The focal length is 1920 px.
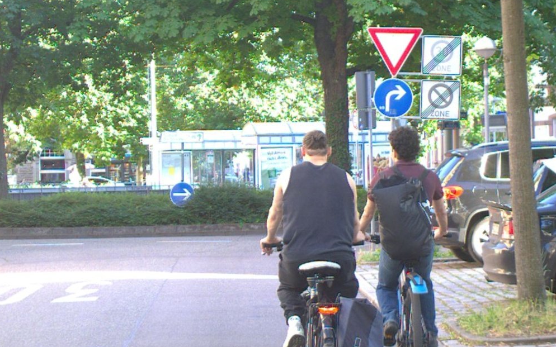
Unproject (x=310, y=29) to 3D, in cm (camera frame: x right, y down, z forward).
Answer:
(80, -349, 4666)

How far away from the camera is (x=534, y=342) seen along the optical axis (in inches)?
600

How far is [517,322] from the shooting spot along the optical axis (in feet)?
52.8

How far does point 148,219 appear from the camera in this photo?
45.6 m

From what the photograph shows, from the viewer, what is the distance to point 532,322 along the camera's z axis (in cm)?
1604

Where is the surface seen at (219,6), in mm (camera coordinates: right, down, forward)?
(-1370, -3895, 44963)

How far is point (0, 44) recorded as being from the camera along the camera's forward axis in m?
50.9

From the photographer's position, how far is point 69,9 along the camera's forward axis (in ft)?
153

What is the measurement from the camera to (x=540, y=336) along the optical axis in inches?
619

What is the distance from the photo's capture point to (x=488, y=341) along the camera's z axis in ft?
51.1

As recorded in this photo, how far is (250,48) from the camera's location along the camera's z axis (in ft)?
163
